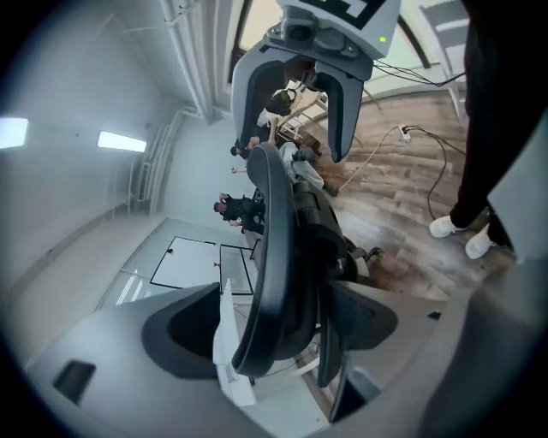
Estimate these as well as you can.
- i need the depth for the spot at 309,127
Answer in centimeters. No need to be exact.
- 201 cm
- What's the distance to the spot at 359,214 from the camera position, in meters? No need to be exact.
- 1.04 m
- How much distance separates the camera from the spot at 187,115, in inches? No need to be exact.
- 92 in
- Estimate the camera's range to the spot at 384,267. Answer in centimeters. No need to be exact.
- 75 cm
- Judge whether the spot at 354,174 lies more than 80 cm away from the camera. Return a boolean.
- true
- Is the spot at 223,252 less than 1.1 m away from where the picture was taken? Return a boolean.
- false
